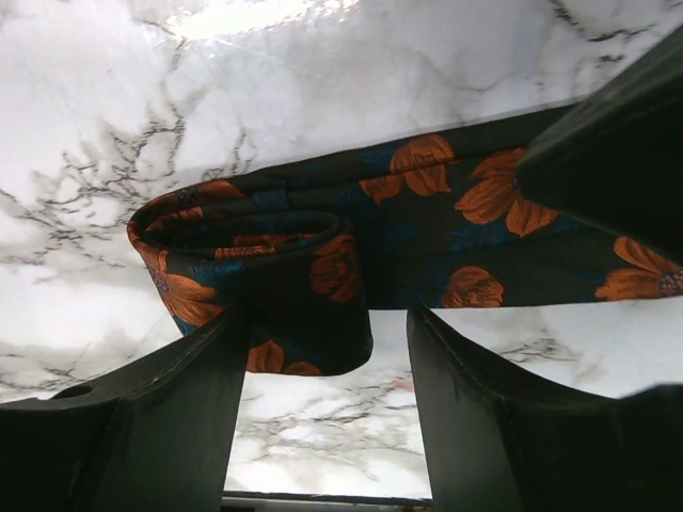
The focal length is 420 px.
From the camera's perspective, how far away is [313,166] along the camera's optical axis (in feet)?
0.498

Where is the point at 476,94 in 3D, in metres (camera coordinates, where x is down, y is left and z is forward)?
(-0.055, -0.044, 0.138)

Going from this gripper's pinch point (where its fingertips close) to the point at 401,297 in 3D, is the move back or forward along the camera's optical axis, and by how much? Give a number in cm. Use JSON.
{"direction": "forward", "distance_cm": 1.9}

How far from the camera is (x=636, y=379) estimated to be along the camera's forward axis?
18.5cm

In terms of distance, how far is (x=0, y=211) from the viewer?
0.598 feet

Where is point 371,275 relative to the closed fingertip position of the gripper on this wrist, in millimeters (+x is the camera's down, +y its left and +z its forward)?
(-13, -17, 16)

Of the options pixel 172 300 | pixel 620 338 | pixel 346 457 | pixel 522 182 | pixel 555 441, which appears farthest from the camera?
pixel 346 457

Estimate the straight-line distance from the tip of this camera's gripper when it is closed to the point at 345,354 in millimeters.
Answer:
16

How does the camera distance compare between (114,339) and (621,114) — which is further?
(114,339)

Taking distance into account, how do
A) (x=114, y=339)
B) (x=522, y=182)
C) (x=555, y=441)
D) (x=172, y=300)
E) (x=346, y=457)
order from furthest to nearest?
(x=346, y=457)
(x=114, y=339)
(x=172, y=300)
(x=522, y=182)
(x=555, y=441)

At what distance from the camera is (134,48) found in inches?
5.64

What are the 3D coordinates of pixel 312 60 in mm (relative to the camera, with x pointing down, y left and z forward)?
(-67, 11, 139)

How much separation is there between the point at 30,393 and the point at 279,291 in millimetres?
208

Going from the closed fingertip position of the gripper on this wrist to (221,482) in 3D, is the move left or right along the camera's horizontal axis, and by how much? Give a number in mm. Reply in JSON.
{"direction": "left", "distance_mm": 28}

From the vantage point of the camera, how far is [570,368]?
0.187 meters

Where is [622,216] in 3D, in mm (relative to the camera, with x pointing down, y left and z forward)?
(-9, -57, 85)

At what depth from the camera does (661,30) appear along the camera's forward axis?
0.405 feet

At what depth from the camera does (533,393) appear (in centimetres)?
7.2

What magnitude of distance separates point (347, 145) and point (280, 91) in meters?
0.030

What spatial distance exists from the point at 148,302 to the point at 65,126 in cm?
8.2

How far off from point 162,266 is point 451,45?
0.116 m

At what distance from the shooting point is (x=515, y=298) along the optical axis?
6.41 inches

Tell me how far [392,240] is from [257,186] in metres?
0.054

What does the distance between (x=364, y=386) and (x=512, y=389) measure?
0.141m

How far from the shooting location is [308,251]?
0.126 meters

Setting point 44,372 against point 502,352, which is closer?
point 502,352

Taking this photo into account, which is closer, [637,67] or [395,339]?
[637,67]
